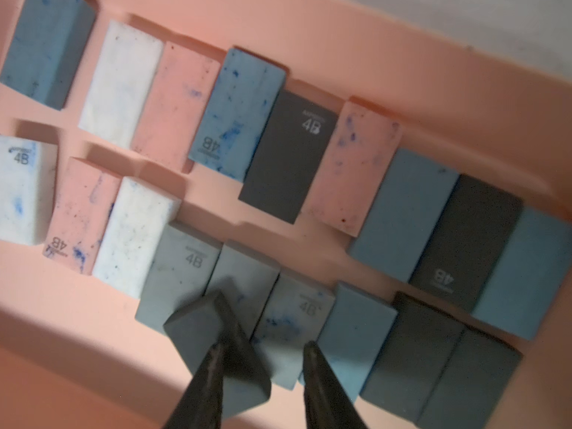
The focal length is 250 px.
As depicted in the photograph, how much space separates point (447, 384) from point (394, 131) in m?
0.10

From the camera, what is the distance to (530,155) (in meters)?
0.11

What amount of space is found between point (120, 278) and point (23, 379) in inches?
3.11

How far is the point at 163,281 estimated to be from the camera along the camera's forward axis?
10.4 centimetres

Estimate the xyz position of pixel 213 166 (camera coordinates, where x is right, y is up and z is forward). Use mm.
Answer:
(-30, 19, 100)

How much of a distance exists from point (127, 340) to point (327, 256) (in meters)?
0.11

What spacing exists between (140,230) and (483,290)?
0.14 metres

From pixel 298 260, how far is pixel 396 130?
62mm

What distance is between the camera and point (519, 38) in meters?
0.10

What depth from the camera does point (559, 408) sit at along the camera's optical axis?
117 millimetres

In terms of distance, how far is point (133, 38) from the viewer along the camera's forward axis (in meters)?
0.10

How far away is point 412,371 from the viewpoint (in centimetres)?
10.6

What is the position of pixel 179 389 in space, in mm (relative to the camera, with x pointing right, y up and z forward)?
(-54, -81, 120)

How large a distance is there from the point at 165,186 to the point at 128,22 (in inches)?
2.69

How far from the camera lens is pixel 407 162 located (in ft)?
0.33

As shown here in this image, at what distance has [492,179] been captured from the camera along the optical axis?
10.6 centimetres

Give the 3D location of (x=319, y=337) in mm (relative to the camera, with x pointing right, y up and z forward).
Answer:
(13, -47, 104)

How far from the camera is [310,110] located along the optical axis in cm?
9.8
